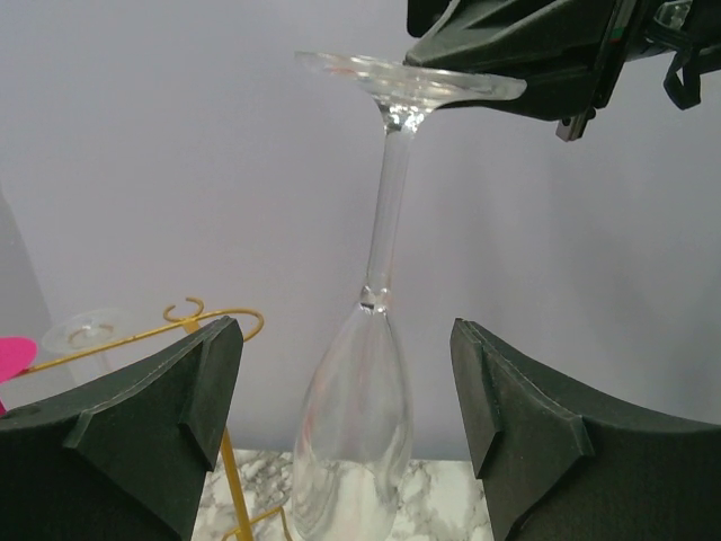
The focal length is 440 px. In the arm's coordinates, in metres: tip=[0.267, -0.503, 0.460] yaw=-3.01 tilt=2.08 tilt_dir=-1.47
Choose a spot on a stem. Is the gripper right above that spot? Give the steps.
Stem: at (401, 118)
Spot straight below the gripper: (352, 432)
Gap right in the image ≈ 0.021 m
Gap up in the image ≈ -0.002 m
Image right, in the arm's axes = (cos(yaw), sin(yaw)) = (cos(-3.01), sin(-3.01)) = (-0.991, -0.131)
Image up, in the arm's axes = (-sin(yaw), cos(yaw)) = (0.131, -0.991)
Move = gap right · image right + gap up · image up = 0.021 · (-0.991, -0.131) + (-0.002) · (0.131, -0.991) = (-0.021, -0.001) m
New position = tip + move = (0.267, -0.503) + (-0.021, -0.001) = (0.246, -0.504) m
Distance to move = √((-0.021)² + (-0.001)²) = 0.021 m
Lined up (within 0.02 m)? 0.021 ≥ 0.02, so no
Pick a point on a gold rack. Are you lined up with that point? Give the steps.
Gold rack: at (246, 523)
Spot straight below the gripper: (352, 432)
Gap right in the image ≈ -0.123 m
Gap up in the image ≈ 0.175 m, ignoring height (the point only appears below the landing spot because of the viewpoint)
Image right, in the arm's axes = (cos(yaw), sin(yaw)) = (cos(-3.01), sin(-3.01)) = (-0.991, -0.131)
Image up, in the arm's axes = (-sin(yaw), cos(yaw)) = (0.131, -0.991)
Move = gap right · image right + gap up · image up = -0.123 · (-0.991, -0.131) + 0.175 · (0.131, -0.991) = (0.145, -0.157) m
New position = tip + move = (0.267, -0.503) + (0.145, -0.157) = (0.412, -0.660) m
Distance to move = √(0.145² + (-0.157)²) = 0.214 m
Lined up (within 0.02 m)? 0.214 ≥ 0.02, so no
